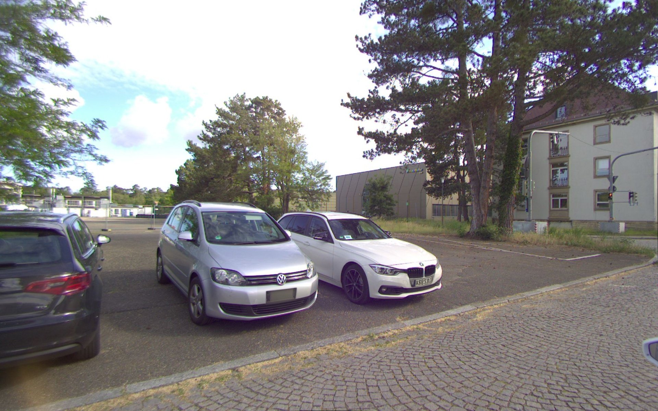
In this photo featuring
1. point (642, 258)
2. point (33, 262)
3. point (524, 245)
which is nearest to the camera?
point (33, 262)

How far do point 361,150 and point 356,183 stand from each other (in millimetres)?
53067

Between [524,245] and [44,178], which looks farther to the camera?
[524,245]

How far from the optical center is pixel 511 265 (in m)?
9.40

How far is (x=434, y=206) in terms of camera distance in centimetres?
7724

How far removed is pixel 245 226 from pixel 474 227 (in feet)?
47.5

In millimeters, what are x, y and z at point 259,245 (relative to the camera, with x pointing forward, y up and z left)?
(4947, -522, 1050)

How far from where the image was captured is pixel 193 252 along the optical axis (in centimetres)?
474

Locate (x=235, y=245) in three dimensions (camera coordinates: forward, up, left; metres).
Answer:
(4.74, -0.51, 1.35)

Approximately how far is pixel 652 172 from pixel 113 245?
45922 mm

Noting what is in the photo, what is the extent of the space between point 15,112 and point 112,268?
3819mm

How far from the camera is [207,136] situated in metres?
48.8

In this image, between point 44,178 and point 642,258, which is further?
point 642,258

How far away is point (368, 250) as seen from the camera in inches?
226

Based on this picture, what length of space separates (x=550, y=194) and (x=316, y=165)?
2974cm

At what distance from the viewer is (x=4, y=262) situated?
9.22ft

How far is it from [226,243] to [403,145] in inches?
459

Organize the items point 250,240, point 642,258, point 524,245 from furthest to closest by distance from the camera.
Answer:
1. point 524,245
2. point 642,258
3. point 250,240

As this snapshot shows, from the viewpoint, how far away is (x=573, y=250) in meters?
12.7

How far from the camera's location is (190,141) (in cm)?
4534

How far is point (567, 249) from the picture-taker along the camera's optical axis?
13.2 m

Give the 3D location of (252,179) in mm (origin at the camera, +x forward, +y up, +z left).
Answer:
(47737, 3845, 11229)
